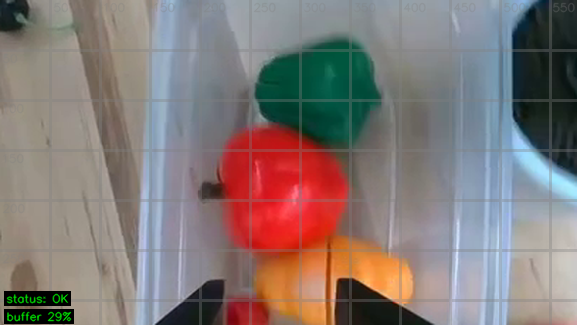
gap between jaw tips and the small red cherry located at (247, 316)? 11.3 cm in a straight line.
